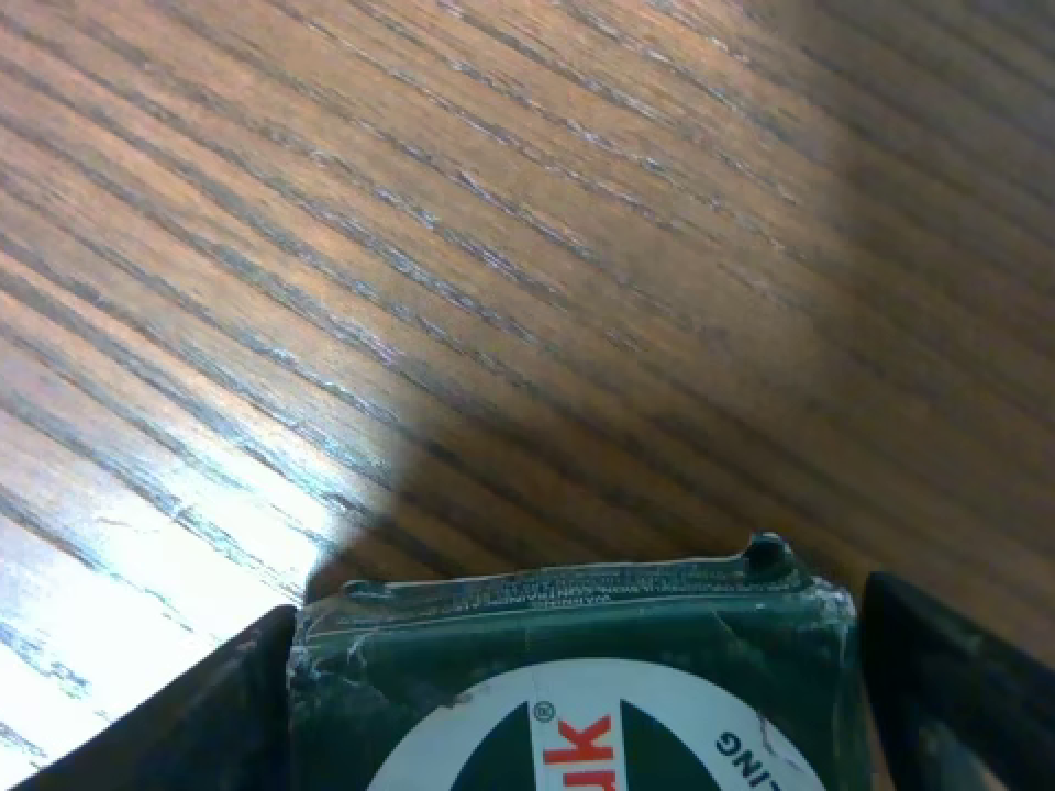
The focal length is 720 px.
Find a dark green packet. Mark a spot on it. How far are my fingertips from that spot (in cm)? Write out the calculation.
Where the fingertips would meet: at (559, 654), depth ≈ 9.5 cm
Dark green packet: at (618, 677), depth ≈ 7.3 cm
Forward = object depth - fingertip depth = 7.3 - 9.5 = -2.2 cm
Right of the fingertips ≈ 0.6 cm
Down from the fingertips ≈ -0.6 cm
Total distance = √(forward² + right² + down²) = √((-2.2)² + 0.6² + (-0.6)²) = 2.4 cm
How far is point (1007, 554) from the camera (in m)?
0.101
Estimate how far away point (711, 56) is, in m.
0.097
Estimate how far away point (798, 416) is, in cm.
10.0
